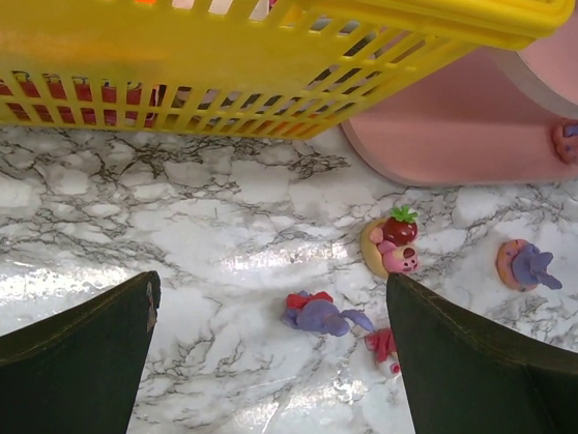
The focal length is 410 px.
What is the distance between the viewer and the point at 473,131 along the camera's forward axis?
46.3cm

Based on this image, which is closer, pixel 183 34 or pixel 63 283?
pixel 183 34

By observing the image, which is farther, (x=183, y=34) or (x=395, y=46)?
(x=395, y=46)

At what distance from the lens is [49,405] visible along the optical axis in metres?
0.081

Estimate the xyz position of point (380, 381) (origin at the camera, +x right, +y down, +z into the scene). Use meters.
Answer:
(0.089, 0.160, 0.387)

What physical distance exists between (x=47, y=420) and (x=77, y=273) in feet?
0.840

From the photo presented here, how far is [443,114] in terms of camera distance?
44.9 cm

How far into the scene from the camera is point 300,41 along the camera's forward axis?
0.685 ft

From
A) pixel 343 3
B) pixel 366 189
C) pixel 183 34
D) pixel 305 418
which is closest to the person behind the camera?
pixel 343 3

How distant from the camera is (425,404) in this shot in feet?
0.351

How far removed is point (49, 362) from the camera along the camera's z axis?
0.266ft

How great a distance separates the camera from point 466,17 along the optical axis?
0.176 metres

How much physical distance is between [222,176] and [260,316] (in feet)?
0.427

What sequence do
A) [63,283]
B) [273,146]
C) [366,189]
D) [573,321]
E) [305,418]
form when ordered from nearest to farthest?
1. [63,283]
2. [305,418]
3. [273,146]
4. [366,189]
5. [573,321]

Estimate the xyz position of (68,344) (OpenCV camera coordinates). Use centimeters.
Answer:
(-4.9, 2.8, 8.9)

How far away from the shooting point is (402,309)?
12.9 centimetres

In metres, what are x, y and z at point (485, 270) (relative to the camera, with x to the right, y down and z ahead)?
(0.228, 0.063, 0.466)

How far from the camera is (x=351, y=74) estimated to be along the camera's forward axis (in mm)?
256

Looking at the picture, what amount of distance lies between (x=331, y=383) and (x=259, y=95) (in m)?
0.260

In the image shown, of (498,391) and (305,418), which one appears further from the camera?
(305,418)

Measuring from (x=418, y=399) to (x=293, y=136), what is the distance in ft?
0.969

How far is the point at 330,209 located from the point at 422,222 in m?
0.112

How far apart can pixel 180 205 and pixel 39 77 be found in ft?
0.484
